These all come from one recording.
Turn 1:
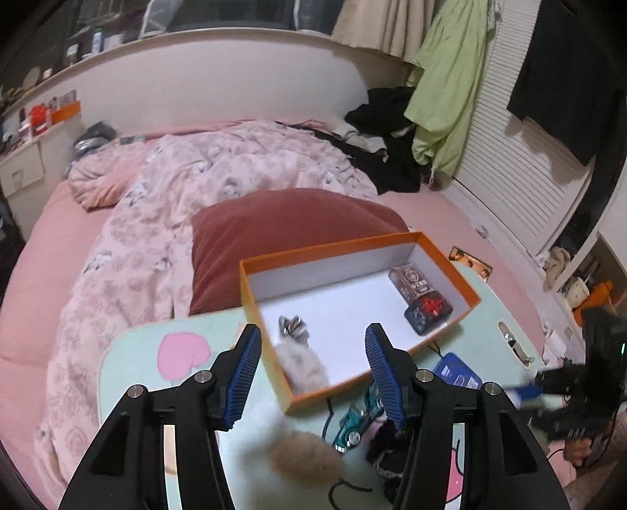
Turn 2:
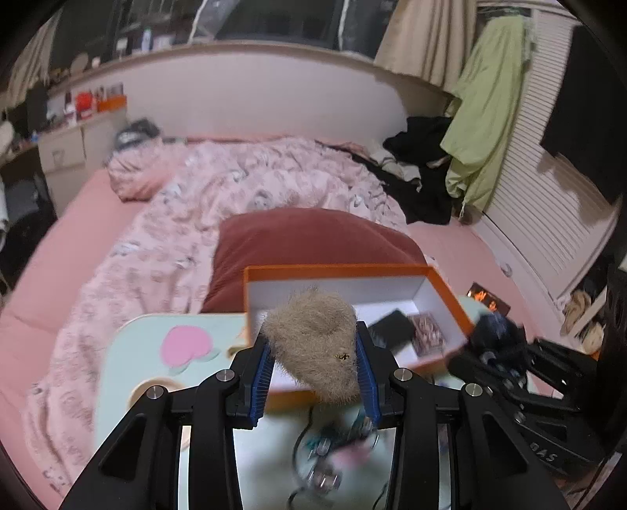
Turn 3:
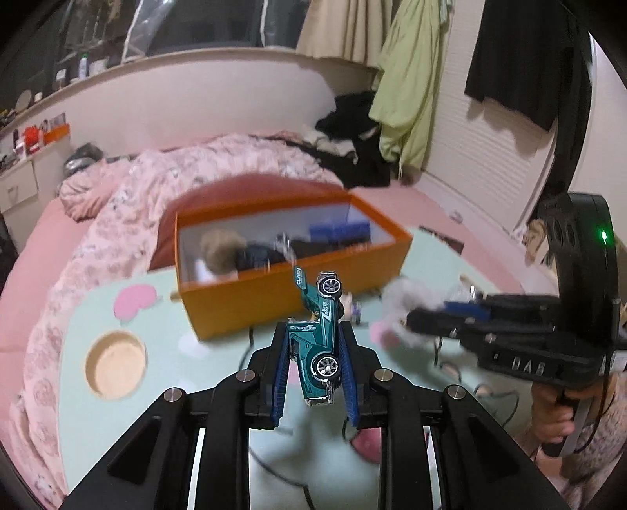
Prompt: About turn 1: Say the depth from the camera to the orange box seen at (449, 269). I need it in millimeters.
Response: 264 mm

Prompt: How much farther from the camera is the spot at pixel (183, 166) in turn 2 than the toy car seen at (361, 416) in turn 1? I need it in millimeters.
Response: 454 mm

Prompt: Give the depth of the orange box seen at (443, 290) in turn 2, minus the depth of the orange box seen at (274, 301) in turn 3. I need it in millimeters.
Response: 73 mm

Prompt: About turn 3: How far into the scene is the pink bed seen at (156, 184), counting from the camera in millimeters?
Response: 541 mm

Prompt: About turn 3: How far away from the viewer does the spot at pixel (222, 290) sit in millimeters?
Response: 169 mm

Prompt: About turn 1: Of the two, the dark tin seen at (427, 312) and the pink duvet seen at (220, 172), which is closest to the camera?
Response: the dark tin

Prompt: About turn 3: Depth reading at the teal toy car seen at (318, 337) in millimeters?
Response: 101 mm

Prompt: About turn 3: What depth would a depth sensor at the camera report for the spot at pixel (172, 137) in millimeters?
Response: 1008 mm

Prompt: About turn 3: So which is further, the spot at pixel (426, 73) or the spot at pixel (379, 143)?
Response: the spot at pixel (379, 143)

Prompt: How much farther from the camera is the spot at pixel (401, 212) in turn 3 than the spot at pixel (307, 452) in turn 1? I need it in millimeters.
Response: 695 mm

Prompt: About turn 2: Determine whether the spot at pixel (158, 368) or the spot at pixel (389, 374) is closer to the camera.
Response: the spot at pixel (389, 374)

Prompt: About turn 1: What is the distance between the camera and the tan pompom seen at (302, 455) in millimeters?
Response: 134 mm

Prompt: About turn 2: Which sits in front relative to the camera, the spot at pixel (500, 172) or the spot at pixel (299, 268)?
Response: the spot at pixel (299, 268)

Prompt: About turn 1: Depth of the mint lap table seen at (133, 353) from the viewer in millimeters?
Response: 183 mm

